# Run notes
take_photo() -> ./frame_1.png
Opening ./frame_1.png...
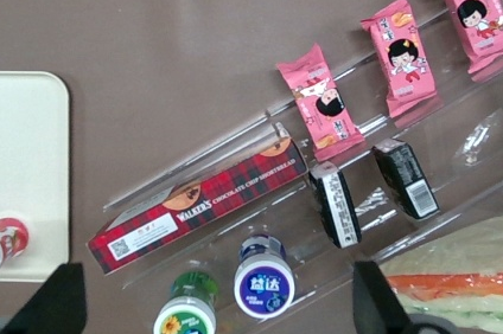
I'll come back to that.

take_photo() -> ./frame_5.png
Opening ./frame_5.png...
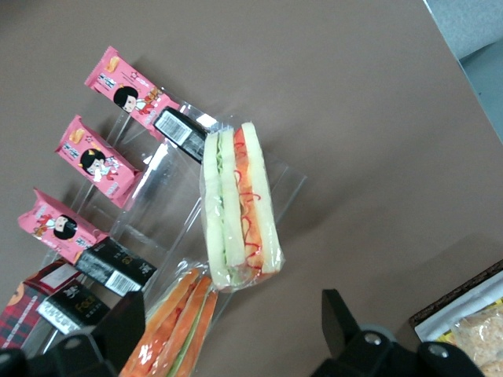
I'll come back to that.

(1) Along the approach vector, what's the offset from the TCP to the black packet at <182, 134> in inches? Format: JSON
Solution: {"answer_in": 6.2}
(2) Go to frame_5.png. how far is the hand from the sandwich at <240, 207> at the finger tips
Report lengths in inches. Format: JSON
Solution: {"answer_in": 3.3}
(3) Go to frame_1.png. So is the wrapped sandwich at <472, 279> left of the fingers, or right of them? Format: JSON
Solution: {"answer": "right"}
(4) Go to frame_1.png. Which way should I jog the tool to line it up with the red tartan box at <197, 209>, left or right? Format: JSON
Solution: {"answer": "left"}
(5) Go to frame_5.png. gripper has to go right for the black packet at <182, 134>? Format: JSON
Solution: {"answer": false}
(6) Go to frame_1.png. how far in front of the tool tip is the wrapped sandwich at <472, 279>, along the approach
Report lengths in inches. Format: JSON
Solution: {"answer_in": 7.4}
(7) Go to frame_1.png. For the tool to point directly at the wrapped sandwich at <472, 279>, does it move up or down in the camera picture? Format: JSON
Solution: {"answer": "down"}
